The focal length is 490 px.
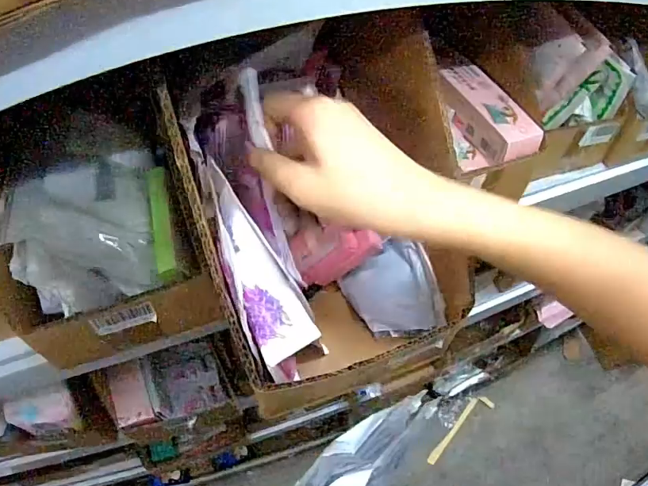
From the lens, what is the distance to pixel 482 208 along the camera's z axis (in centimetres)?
24.1

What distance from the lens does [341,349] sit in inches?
14.70

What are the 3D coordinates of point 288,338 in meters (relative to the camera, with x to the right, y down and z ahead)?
(-0.019, 0.051, 0.258)

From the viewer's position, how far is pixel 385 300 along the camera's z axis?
0.372 m

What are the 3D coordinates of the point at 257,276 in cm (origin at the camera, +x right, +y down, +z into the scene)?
(-3.7, 1.8, 26.7)

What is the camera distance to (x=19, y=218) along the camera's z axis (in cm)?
31.0

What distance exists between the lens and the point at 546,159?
1.487 feet

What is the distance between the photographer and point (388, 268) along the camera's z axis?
0.383 m

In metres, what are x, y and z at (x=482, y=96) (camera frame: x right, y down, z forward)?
(0.149, -0.137, 0.425)

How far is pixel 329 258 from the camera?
37.0 cm

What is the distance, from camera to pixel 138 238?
1.173 feet

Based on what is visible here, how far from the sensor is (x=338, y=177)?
24.4 cm
